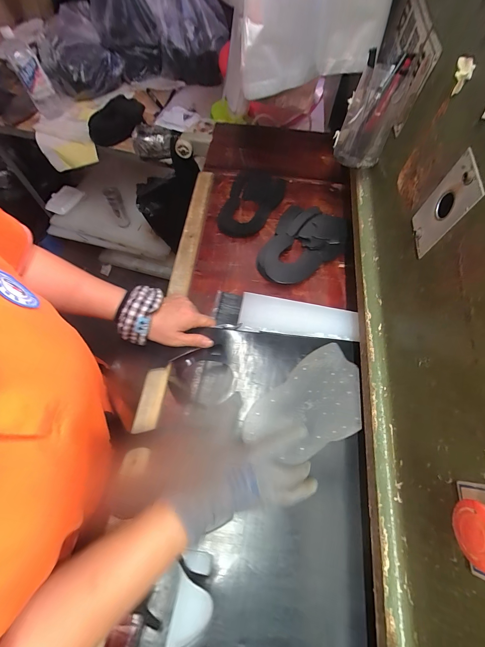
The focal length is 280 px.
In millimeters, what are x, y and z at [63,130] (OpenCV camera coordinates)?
(-613, -661, 967)

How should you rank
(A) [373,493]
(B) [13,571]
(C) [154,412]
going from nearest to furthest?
(B) [13,571] → (A) [373,493] → (C) [154,412]

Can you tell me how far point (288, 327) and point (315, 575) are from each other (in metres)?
0.313

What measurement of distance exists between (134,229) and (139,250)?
100mm

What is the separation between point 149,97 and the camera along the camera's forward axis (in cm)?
107.9

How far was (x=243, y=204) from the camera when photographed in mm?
612

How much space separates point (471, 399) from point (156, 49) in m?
1.393

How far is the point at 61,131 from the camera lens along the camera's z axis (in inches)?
38.11

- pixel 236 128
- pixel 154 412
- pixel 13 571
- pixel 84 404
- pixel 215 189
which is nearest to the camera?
pixel 13 571

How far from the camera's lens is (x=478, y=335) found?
0.229m

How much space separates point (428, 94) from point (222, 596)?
2.171 feet

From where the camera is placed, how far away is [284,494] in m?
0.322

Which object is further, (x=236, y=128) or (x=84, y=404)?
(x=236, y=128)

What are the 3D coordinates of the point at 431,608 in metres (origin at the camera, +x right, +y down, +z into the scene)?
(0.163, 0.246, 0.244)

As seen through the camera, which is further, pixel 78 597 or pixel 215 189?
pixel 215 189

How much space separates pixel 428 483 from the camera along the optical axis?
266 millimetres

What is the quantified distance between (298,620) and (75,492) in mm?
281

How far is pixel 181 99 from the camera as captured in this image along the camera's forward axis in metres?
1.071

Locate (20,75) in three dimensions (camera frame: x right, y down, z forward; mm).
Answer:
(-700, -781, 891)

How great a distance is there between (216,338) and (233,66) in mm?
586

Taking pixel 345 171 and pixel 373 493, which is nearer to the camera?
pixel 373 493

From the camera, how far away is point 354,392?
1.283 feet

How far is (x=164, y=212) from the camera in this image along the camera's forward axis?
3.288 feet
